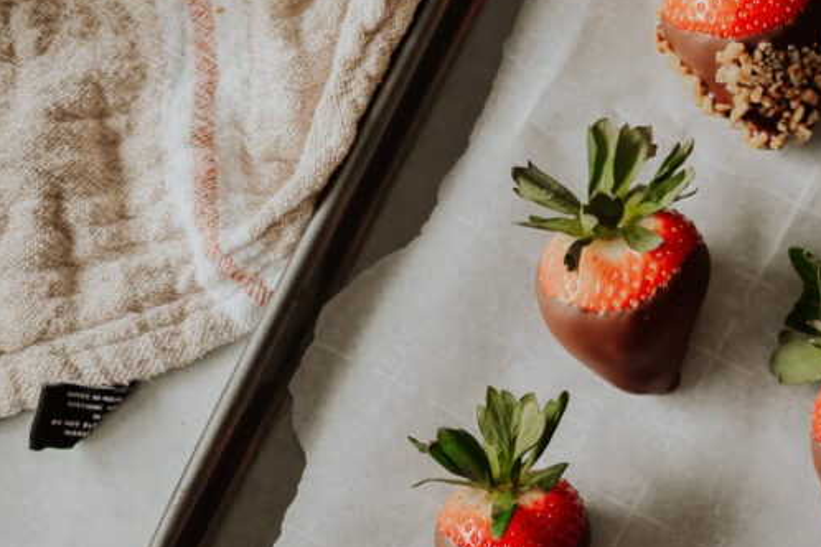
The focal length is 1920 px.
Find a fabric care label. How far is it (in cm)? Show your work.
Location: (73, 412)
Edge pixels: (32, 434), (134, 383)
Span in the image = sqrt((134 - 32)^2 + (434 - 383)^2) = 114 px
True span ≈ 2.6 cm
Distance = focal length * true span / span in the image = 1920 * 2.6 / 114 = 43.8 cm
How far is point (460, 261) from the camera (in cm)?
41.1
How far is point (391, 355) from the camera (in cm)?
41.0
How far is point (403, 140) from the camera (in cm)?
42.2
